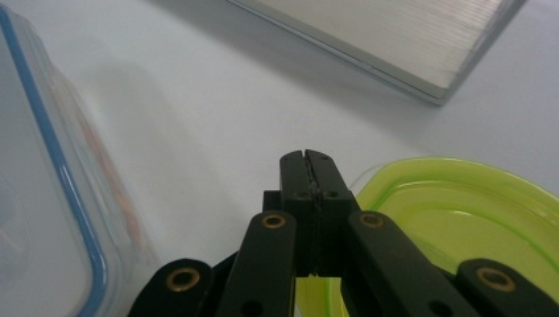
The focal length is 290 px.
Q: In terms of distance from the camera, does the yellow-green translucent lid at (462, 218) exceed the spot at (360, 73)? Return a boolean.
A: false
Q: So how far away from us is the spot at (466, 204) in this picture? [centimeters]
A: approx. 15.5 cm
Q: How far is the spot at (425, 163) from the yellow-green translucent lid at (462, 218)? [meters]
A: approx. 0.035 m
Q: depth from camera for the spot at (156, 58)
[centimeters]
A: approx. 22.7 cm
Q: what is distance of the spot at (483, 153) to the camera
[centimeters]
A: approx. 17.8 cm
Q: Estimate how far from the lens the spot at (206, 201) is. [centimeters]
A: approx. 17.2 cm
